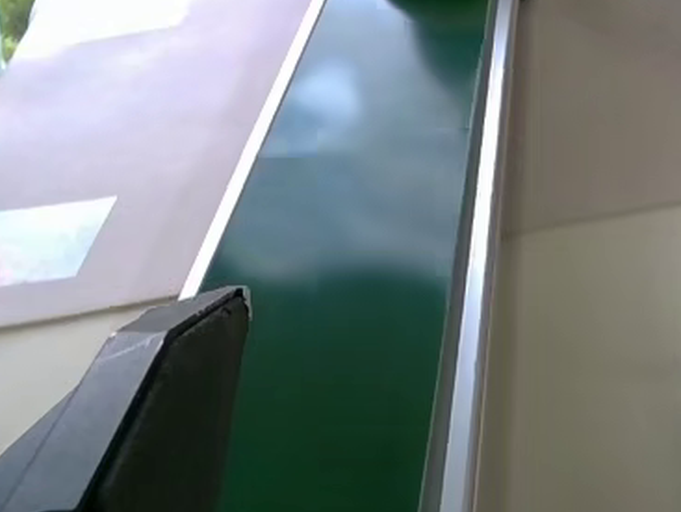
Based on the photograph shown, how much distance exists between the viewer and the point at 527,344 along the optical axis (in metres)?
0.257

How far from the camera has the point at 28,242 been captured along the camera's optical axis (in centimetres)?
38.5

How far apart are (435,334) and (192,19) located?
0.406m

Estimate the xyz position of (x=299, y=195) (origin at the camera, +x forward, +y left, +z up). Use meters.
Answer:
(0.243, 0.013, 0.020)

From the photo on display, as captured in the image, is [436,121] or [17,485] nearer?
[17,485]

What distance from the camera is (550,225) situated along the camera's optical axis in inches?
11.72

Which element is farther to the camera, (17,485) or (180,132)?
(180,132)

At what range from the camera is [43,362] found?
0.324 m

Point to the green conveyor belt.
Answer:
[346,297]

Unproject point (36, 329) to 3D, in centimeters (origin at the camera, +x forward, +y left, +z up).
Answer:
(34.0, 13.3, -3.3)

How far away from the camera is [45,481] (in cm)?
6.5

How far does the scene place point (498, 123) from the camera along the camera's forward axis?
0.248 meters

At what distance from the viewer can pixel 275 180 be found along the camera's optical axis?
9.95 inches

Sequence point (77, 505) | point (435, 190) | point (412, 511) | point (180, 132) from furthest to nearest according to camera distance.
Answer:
1. point (180, 132)
2. point (435, 190)
3. point (412, 511)
4. point (77, 505)

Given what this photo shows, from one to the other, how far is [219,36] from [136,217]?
0.175m

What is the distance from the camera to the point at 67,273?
36.0 centimetres

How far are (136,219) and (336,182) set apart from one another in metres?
0.167

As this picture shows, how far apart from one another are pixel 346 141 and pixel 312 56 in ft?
0.226
